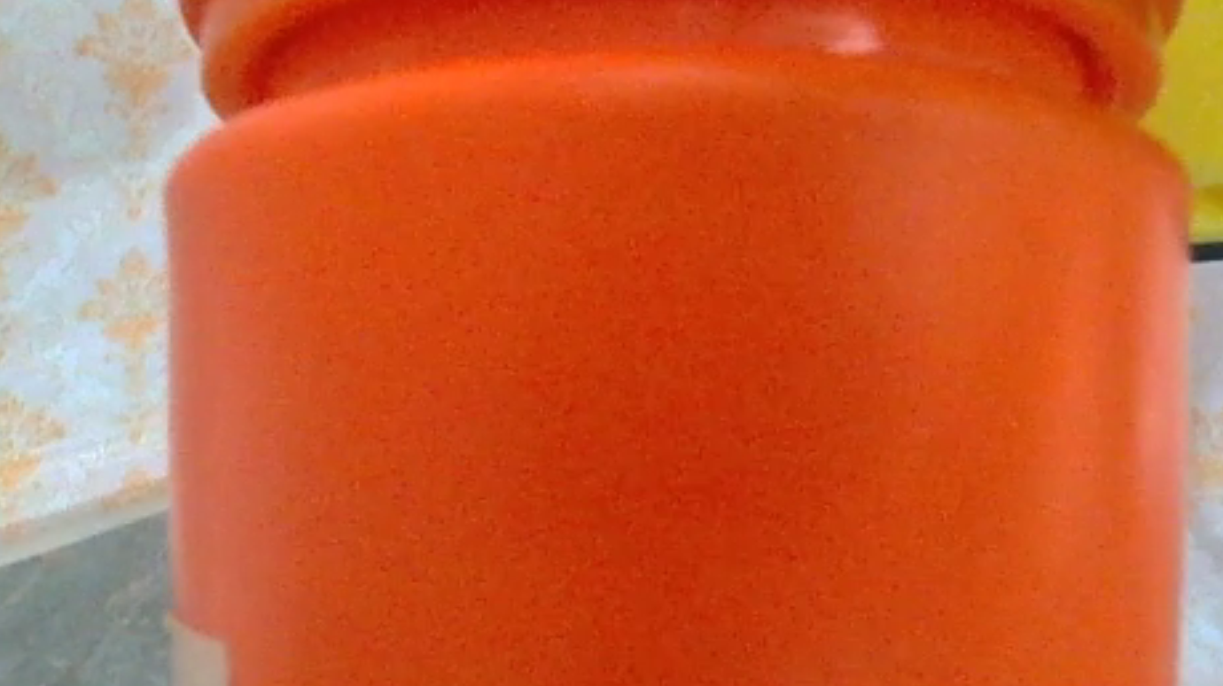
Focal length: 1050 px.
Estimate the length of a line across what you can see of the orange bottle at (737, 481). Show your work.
Physical size ≈ 5.1 cm
Edge pixels: (176, 481), (1179, 481)
Apparent size = 1179 − 176 = 1003 px
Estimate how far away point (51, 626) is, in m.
0.456
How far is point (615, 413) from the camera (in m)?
0.044
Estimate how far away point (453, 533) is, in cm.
4.5
